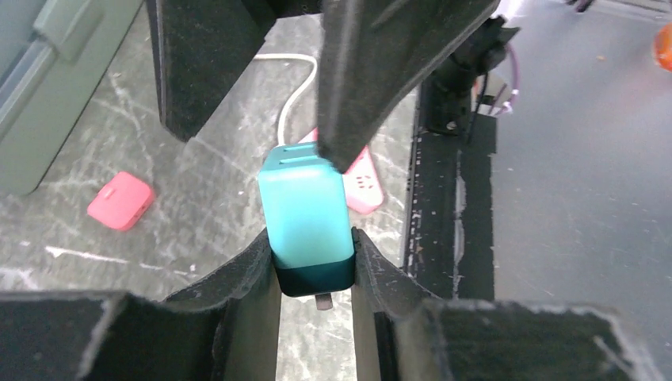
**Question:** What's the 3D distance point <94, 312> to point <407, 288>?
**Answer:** 6.5 cm

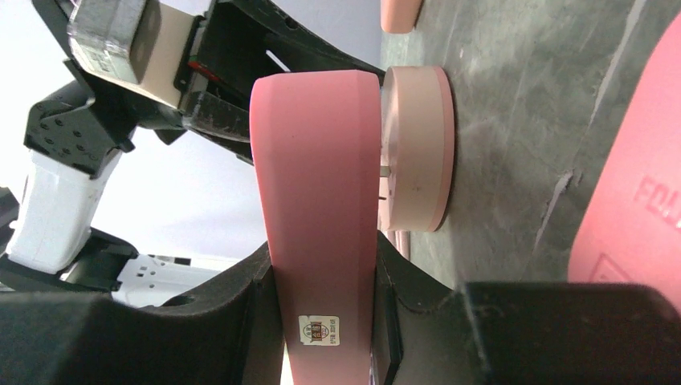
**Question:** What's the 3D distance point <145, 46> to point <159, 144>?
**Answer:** 58.5 cm

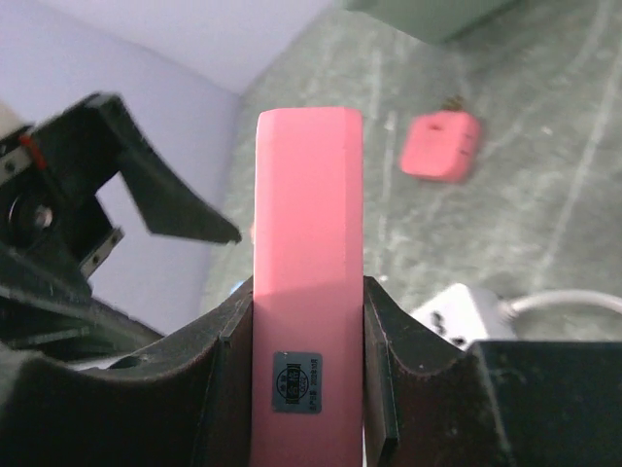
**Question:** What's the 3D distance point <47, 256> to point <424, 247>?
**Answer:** 26.4 cm

